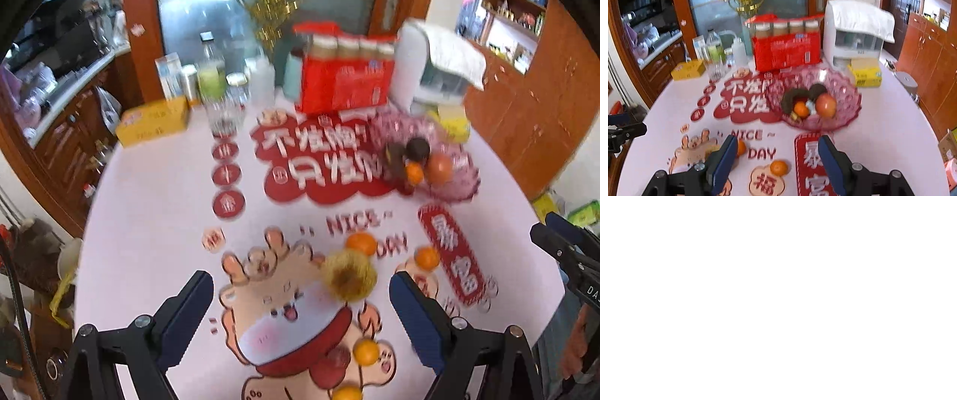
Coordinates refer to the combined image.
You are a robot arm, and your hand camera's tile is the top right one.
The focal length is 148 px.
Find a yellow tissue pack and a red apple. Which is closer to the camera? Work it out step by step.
Yellow tissue pack: pixel (865, 74), depth ≈ 46.8 cm
Red apple: pixel (825, 104), depth ≈ 37.1 cm
Depths: 37.1 < 46.8
Closer: red apple
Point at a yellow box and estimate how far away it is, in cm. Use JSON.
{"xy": [688, 69], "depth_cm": 59.7}
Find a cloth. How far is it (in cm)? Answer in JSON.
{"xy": [861, 16], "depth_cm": 40.6}
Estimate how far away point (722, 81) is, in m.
0.575
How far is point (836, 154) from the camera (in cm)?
8.3
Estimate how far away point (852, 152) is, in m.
0.319
